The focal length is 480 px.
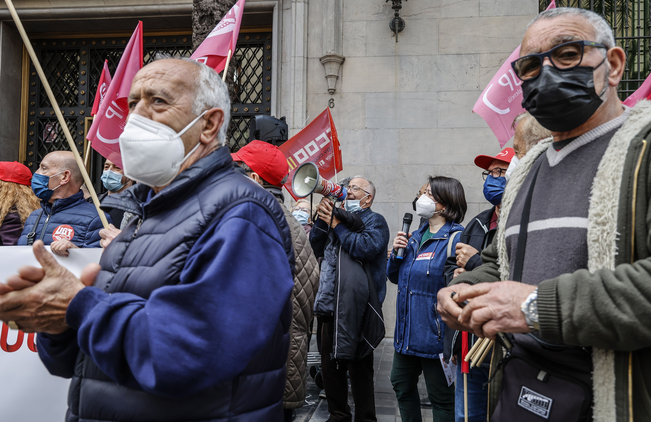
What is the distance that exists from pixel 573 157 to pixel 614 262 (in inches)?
16.0

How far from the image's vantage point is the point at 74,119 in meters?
8.77

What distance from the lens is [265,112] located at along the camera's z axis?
830 cm

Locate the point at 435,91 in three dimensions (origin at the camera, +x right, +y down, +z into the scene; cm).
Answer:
(170, -184, 746)

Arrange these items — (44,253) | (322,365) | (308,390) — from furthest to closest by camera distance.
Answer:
(308,390) > (322,365) > (44,253)

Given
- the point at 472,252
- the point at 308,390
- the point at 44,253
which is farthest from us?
the point at 308,390

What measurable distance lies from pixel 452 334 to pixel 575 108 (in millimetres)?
2247

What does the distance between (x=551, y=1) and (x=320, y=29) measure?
3.33m

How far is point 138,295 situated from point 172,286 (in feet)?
0.68

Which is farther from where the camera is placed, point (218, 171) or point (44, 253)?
point (218, 171)

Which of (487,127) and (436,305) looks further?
(487,127)

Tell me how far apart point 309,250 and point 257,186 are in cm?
173

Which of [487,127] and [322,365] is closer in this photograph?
[322,365]

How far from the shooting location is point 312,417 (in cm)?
443

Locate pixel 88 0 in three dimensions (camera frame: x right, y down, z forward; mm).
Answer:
(-4055, -3602, 8281)

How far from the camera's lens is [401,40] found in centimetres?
755

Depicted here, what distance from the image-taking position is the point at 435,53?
24.6 ft

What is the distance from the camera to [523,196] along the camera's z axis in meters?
1.73

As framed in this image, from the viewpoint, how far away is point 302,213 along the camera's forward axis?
6539mm

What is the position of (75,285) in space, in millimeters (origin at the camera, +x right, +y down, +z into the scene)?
(-712, 212, 1376)

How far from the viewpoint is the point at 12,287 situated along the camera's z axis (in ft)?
4.41

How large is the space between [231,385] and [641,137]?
1.39 metres

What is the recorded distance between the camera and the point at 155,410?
1367mm
